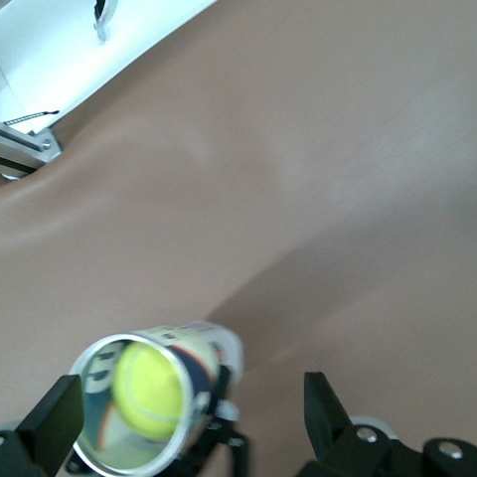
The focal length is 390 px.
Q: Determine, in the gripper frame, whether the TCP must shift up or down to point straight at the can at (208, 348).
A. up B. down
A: B. down
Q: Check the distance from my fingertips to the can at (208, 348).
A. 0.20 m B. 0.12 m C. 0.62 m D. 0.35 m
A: B. 0.12 m
